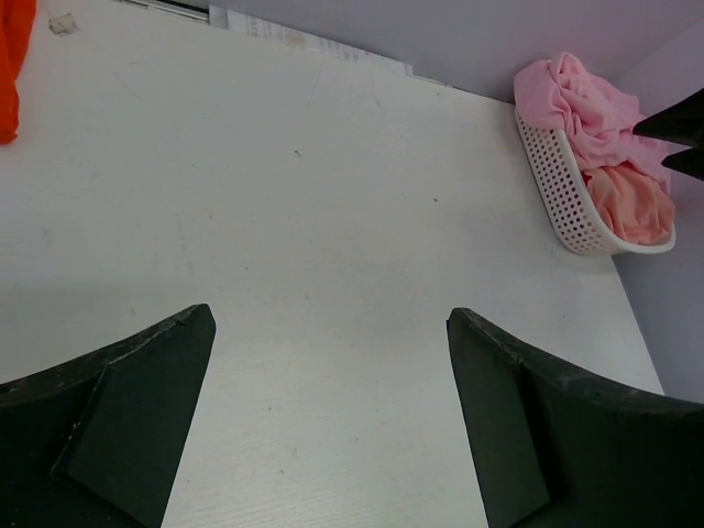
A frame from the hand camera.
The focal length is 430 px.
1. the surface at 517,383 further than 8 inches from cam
No.
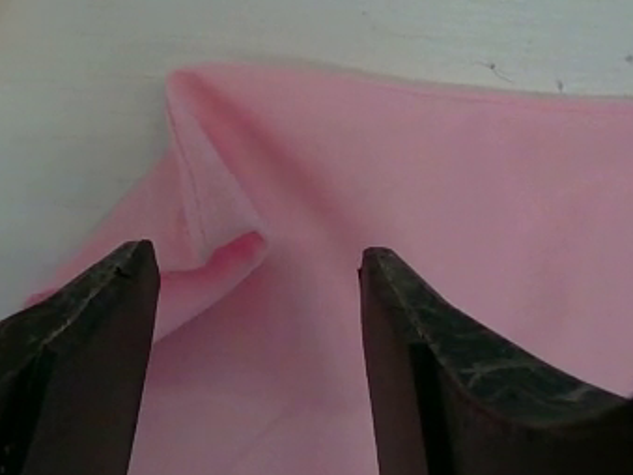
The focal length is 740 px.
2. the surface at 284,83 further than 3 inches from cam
Yes.
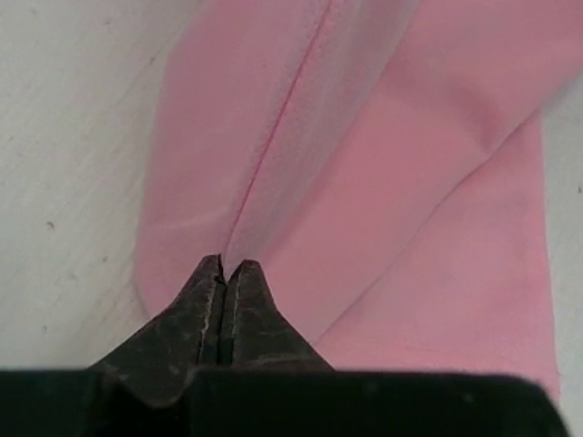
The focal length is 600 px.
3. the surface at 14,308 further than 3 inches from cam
Yes.
